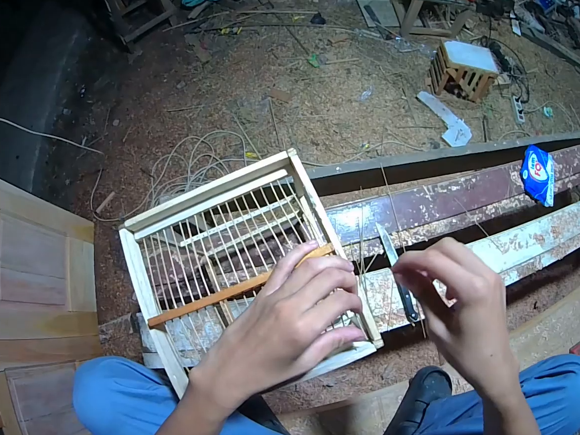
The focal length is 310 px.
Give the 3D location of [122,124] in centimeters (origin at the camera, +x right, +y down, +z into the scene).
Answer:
(-90.5, -48.6, 140.9)

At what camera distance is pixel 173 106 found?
4.690 ft

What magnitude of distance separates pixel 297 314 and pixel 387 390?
51.8 centimetres

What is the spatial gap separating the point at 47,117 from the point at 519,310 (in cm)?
275.0

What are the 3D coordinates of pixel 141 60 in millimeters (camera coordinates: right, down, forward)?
(-938, -965, 1559)

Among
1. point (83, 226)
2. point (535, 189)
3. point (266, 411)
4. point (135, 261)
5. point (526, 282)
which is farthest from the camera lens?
point (83, 226)

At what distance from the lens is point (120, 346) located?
1119mm

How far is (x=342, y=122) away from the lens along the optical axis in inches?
53.01

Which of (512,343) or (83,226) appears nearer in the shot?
(512,343)

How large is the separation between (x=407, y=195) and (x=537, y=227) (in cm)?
42.0

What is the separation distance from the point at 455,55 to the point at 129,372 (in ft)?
5.169

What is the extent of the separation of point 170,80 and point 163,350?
1586 mm

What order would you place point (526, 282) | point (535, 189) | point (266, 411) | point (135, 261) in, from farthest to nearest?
1. point (526, 282)
2. point (535, 189)
3. point (266, 411)
4. point (135, 261)

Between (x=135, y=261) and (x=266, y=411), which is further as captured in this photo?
(x=266, y=411)

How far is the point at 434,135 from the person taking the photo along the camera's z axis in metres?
1.299

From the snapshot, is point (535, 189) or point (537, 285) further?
point (537, 285)

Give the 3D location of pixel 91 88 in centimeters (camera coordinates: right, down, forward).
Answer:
(-131.5, -82.3, 155.9)

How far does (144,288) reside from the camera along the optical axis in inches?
11.74

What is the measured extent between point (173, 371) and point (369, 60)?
1637 millimetres

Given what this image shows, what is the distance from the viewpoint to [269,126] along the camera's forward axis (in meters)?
1.350

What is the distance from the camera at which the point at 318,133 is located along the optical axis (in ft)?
4.344

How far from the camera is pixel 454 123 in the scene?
1.277m

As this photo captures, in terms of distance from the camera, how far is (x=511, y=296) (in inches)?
35.97
